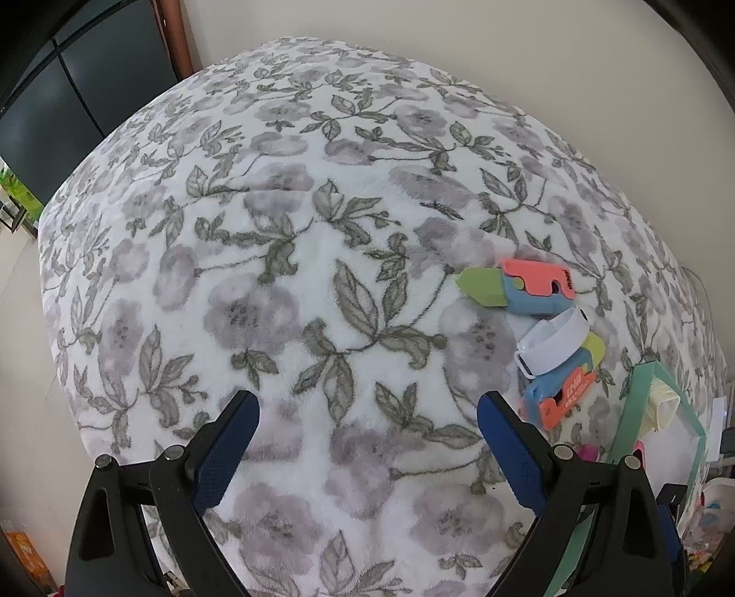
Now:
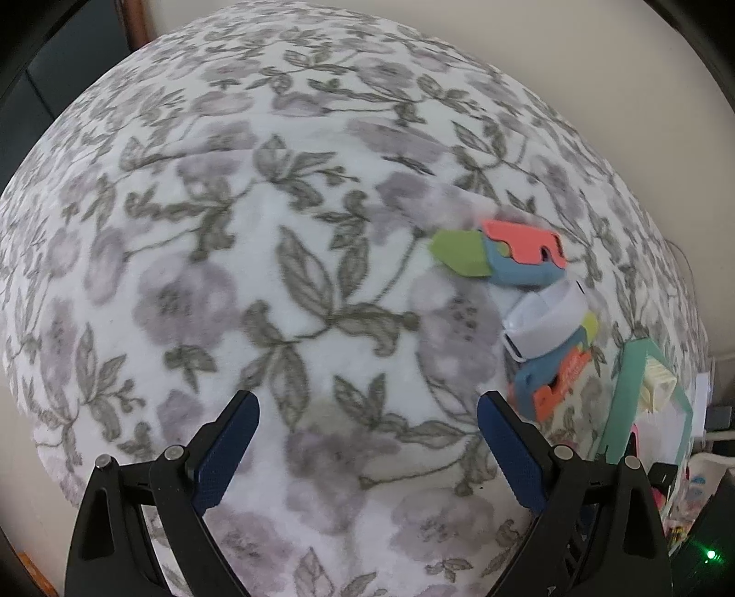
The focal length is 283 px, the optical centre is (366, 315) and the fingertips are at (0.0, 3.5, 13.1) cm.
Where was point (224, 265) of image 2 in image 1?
[288, 288]
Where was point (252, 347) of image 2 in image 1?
[310, 355]
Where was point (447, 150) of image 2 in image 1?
[474, 197]
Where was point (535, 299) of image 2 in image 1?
[545, 325]
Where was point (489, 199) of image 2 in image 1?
[509, 240]
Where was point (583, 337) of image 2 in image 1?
[587, 358]
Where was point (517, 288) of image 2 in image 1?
[531, 317]
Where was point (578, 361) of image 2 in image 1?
[583, 380]
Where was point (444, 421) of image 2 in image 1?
[464, 426]
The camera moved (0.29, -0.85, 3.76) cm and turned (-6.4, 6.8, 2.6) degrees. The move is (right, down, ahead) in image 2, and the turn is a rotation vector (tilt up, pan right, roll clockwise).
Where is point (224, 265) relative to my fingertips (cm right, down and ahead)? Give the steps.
Same point in image 1: (288, 288)
Lens distortion: too large to triangulate
Depth by eye ≈ 14.8 cm
Right of the camera ≈ -8.3 cm
Down from the camera ≈ -2.9 cm
From the fingertips = (right, down, depth) - fingertips = (-8.3, -2.9, 14.8) - (0.0, 3.5, 13.1) = (-8.3, -6.4, 1.7) cm
If I closed now, would that point be between the fingertips? no
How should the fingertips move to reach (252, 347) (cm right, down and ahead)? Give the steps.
Same point in image 1: (310, 355)
Lens distortion: too large to triangulate
Depth by eye ≈ 14.1 cm
Right of the camera ≈ -6.0 cm
Down from the camera ≈ 1.7 cm
From the fingertips = (right, down, depth) - fingertips = (-6.0, 1.7, 14.1) - (0.0, 3.5, 13.1) = (-6.0, -1.8, 1.0) cm
If I closed now, would that point be between the fingertips? no
